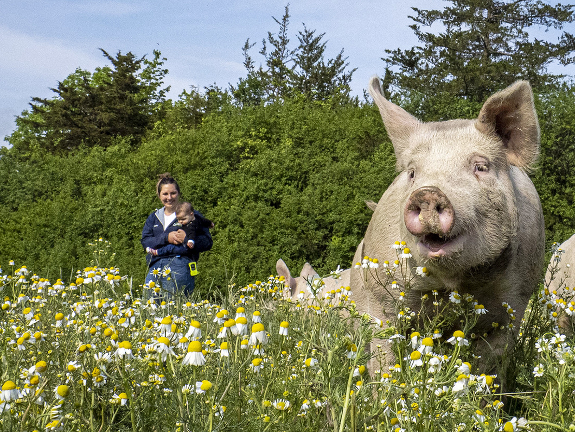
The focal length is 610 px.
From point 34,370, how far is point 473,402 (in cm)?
129

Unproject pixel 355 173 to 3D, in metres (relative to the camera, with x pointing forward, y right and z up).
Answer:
(15.34, 1.72, 1.08)

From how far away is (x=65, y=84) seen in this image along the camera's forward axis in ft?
150

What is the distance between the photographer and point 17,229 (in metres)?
19.4

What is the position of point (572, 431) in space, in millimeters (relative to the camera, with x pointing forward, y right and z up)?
(1576, 777, -592)

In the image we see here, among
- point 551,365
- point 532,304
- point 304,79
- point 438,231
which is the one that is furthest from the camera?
point 304,79

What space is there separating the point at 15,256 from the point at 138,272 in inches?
250

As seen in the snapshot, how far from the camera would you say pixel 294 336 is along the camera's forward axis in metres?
3.00

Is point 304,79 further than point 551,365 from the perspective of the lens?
Yes

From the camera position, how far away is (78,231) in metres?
18.1

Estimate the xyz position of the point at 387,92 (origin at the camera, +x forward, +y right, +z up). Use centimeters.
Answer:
(2718, 451, 558)

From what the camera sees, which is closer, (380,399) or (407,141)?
(380,399)

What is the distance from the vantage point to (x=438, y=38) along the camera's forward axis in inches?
1012

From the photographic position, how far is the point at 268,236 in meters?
14.6

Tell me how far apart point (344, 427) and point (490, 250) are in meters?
1.58

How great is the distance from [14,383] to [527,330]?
8.52ft

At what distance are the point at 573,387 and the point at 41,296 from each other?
3482 millimetres

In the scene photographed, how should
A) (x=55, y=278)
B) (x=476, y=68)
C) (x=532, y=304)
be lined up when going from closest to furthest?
(x=532, y=304), (x=55, y=278), (x=476, y=68)

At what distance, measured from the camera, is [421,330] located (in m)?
3.15

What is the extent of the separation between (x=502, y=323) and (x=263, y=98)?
60.3 ft

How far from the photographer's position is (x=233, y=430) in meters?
1.91

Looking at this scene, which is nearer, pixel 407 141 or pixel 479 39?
pixel 407 141

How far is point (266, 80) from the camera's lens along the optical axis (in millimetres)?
38818
